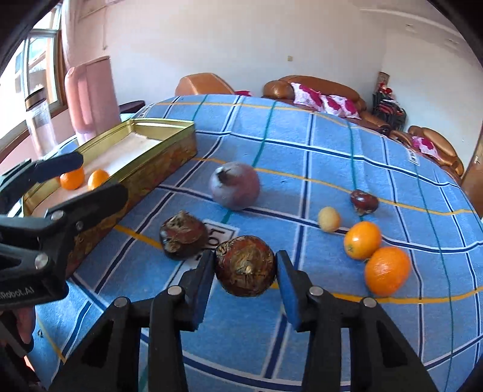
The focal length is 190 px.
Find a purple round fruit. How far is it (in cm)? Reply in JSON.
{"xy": [235, 185], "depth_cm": 16.7}
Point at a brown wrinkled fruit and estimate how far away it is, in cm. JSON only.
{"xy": [245, 262], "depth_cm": 10.3}
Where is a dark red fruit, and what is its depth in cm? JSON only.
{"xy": [364, 200], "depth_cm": 18.4}
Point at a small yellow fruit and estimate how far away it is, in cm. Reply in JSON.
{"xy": [329, 219], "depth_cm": 16.9}
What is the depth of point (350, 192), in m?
0.227
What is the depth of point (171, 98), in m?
0.367
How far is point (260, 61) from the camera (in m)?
1.921
